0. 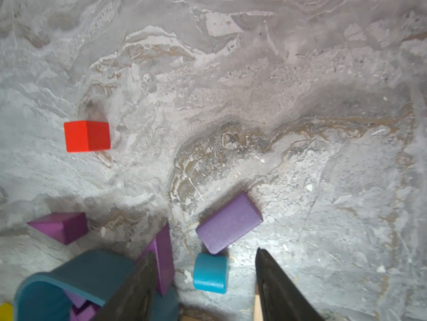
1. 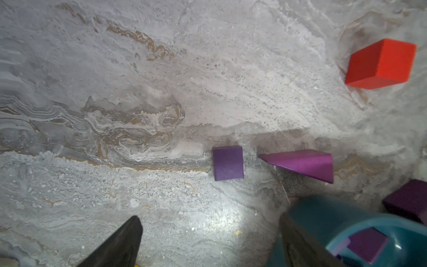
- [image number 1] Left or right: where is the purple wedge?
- right
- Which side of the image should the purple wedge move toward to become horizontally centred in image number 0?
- right
